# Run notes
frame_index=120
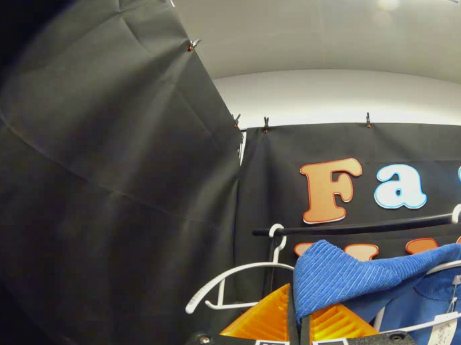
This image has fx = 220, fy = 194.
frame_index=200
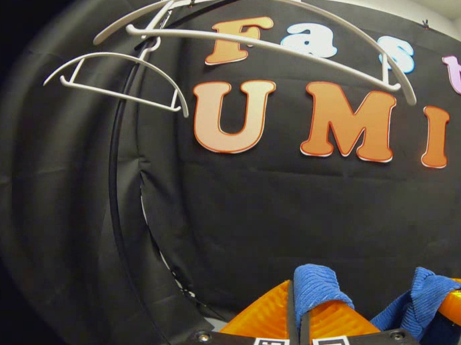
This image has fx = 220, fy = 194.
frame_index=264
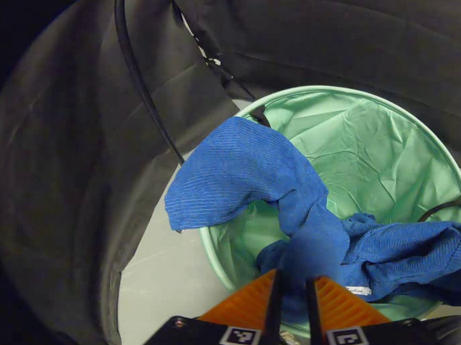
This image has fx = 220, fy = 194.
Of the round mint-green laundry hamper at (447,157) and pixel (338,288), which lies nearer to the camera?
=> pixel (338,288)
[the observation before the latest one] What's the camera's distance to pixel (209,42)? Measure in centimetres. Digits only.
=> 80.6
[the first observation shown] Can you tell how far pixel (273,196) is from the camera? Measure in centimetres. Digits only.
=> 96.1
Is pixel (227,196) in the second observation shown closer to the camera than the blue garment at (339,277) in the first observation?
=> Nope.
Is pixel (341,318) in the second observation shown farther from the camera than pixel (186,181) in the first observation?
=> Nope.
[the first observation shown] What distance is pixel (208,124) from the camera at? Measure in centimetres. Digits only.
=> 88.1
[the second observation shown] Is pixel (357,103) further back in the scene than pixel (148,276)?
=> Nope.
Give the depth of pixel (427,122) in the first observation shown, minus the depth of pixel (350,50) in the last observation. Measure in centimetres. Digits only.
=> 17.2
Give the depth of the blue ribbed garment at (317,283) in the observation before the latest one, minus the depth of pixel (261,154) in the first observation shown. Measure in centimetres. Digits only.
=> -102.1
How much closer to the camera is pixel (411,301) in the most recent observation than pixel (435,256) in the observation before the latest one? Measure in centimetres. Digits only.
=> 45.2
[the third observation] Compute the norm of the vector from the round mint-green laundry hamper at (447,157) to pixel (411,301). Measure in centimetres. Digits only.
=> 27.4
